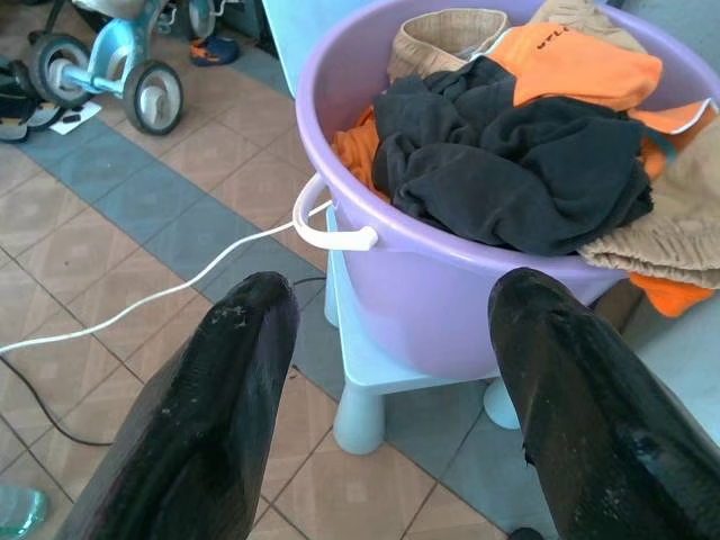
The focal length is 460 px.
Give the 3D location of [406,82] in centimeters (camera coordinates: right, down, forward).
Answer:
(3.4, -15.7, 38.6)

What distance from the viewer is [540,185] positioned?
0.814 ft

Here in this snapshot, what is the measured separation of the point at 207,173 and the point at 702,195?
3.285 feet

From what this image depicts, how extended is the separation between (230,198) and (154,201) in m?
0.17

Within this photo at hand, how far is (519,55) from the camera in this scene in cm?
37.6

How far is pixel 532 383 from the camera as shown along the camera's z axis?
8.2cm

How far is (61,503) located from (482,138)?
86.7 centimetres

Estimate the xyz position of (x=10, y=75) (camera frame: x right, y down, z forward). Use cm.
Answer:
(-89.7, -48.3, 114.2)

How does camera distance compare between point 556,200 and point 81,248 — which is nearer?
point 556,200

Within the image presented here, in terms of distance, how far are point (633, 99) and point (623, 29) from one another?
0.450ft

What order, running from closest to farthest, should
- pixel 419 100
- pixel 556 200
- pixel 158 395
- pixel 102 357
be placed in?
pixel 158 395, pixel 556 200, pixel 419 100, pixel 102 357

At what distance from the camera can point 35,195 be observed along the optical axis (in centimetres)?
104.3

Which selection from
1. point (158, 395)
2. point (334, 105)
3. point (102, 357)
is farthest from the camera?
point (102, 357)

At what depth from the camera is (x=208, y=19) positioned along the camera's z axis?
128.2 cm

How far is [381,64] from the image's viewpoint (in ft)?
1.42

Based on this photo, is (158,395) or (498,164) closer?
(158,395)

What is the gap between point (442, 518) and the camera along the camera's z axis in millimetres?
739

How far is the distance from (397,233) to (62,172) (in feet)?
3.65

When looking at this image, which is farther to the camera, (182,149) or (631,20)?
(182,149)

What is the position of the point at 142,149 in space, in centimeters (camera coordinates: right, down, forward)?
(-54.9, -29.1, 111.2)

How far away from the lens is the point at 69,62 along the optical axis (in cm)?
112.6

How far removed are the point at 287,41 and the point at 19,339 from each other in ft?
2.69

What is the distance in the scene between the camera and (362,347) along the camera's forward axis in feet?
1.83
